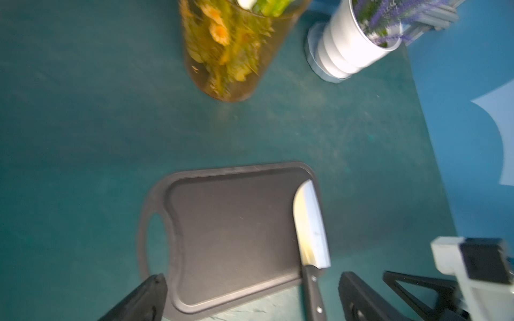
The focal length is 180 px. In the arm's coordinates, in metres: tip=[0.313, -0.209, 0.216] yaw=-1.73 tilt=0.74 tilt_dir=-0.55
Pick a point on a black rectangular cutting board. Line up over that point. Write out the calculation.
Black rectangular cutting board: pixel (223, 210)
Going straight down, the gripper lands at: (211, 232)
Offset right in the image ≈ 0.018 m
Offset up in the image ≈ 0.032 m
Image right, in the arm's axes = (cos(yaw), sin(yaw)) = (cos(-1.73), sin(-1.73)) = (-0.159, -0.987)
Image up, in the arm's axes = (-sin(yaw), cos(yaw)) = (0.987, -0.159)
Move = offset right × image right + offset up × image up = 0.018 × (-0.159, -0.987) + 0.032 × (0.987, -0.159) = (0.029, -0.023) m
New position = tip + move = (0.313, -0.209) + (0.029, -0.023) = (0.342, -0.232) m
Distance to move = √(0.029² + (-0.023)²) = 0.037 m
Lined up to begin with (within 0.02 m)? 0.037 ≥ 0.02, so no
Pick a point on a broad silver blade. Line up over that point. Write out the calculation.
Broad silver blade: pixel (313, 245)
Going straight down, the gripper lands at: (211, 232)
Offset right in the image ≈ 0.185 m
Offset up in the image ≈ -0.029 m
Image right, in the arm's axes = (cos(yaw), sin(yaw)) = (cos(-1.73), sin(-1.73)) = (-0.159, -0.987)
Image up, in the arm's axes = (-sin(yaw), cos(yaw)) = (0.987, -0.159)
Move = offset right × image right + offset up × image up = 0.185 × (-0.159, -0.987) + (-0.029) × (0.987, -0.159) = (-0.058, -0.178) m
New position = tip + move = (0.313, -0.209) + (-0.058, -0.178) = (0.255, -0.387) m
Distance to move = √((-0.058)² + (-0.178)²) = 0.187 m
Lined up to begin with (within 0.02 m)? 0.187 ≥ 0.02, so no
